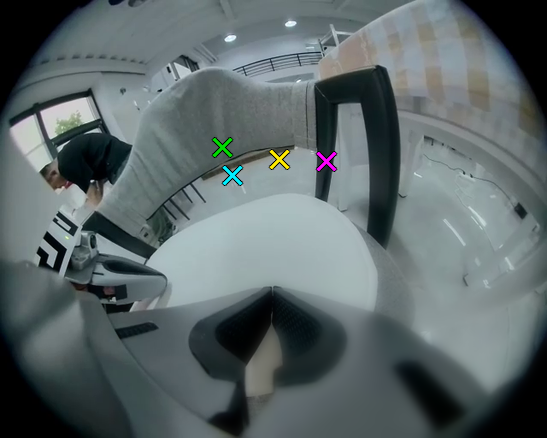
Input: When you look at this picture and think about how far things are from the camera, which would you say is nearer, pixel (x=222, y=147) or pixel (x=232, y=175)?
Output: Pixel (x=222, y=147).
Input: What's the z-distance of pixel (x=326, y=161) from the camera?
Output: 20.0 centimetres.
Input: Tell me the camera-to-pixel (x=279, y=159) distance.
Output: 177.6 centimetres.
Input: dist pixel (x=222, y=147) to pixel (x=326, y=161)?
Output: 24.7 centimetres.
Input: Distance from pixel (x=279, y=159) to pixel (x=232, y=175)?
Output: 75.5 centimetres.
